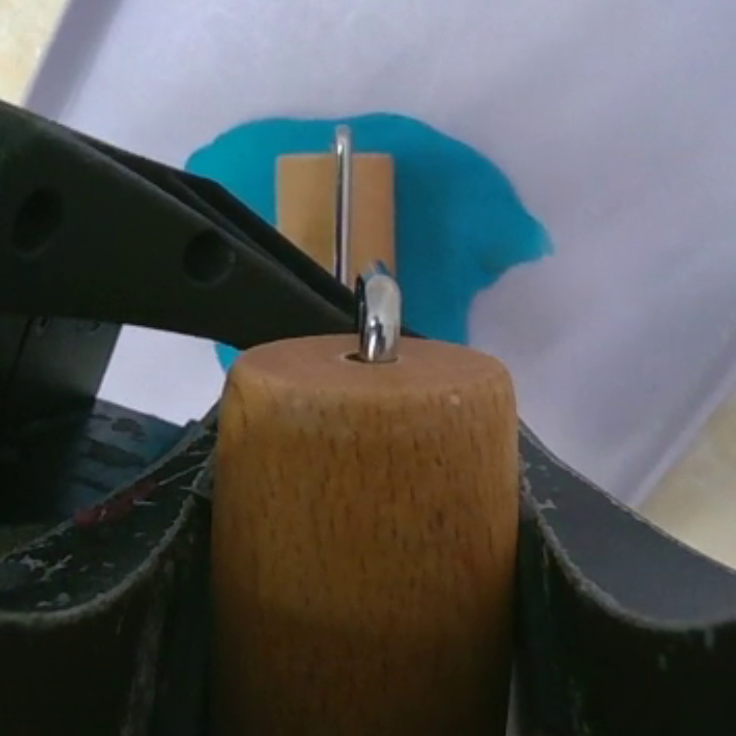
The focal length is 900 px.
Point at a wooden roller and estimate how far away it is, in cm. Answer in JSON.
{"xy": [365, 448], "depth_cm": 8.3}
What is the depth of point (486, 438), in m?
0.088
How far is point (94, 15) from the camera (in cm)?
28.5
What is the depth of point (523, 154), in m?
0.237
